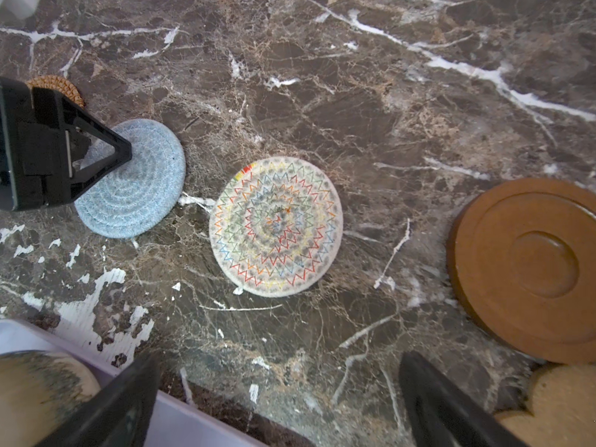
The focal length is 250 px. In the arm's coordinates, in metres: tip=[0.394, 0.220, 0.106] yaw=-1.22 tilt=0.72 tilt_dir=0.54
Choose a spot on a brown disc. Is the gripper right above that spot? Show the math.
Brown disc: at (542, 248)
Where the gripper would land: (295, 327)
Gap right in the image ≈ 0.166 m
Gap up in the image ≈ 0.050 m
Image right, in the arm's axes = (cos(yaw), sin(yaw)) = (cos(-1.22), sin(-1.22)) = (0.344, -0.939)
Image up, in the arm's axes = (-sin(yaw), cos(yaw)) = (0.939, 0.344)
Move = gap right × image right + gap up × image up = 0.166 × (0.344, -0.939) + 0.050 × (0.939, 0.344) = (0.104, -0.139) m
New position = tip + move = (0.394, 0.220) + (0.104, -0.139) = (0.498, 0.081) m
Distance to move = √(0.104² + (-0.139)²) = 0.174 m
Lined up (within 0.02 m)? 0.174 ≥ 0.02, so no
